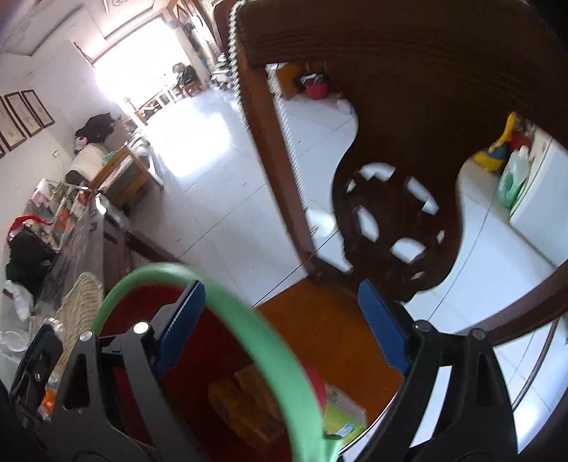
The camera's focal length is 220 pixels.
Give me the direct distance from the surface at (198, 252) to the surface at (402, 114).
130 centimeters
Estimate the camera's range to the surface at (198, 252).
125 centimeters
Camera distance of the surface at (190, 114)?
299 centimeters
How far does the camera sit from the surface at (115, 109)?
235 centimeters
